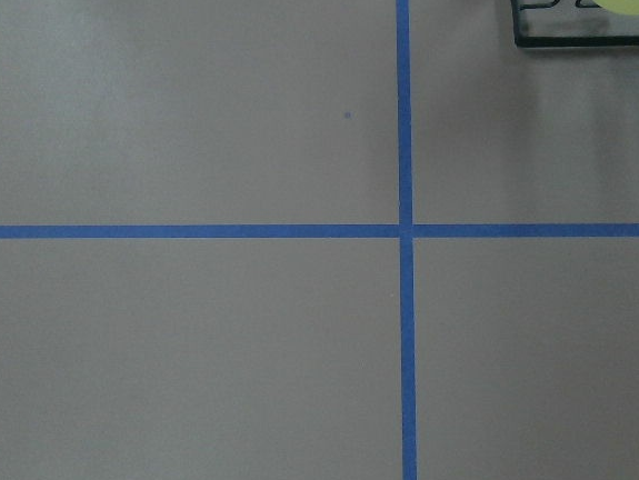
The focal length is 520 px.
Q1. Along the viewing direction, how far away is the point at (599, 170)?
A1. 15.4in

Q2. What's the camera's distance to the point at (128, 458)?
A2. 15.2in

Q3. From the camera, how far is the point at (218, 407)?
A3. 15.2in

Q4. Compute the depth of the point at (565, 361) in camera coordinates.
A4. 14.8in

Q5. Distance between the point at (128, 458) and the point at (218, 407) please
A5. 3.1in

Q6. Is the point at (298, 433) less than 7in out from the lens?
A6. no

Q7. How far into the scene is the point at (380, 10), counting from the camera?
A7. 16.3in

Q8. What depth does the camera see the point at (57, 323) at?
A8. 15.8in

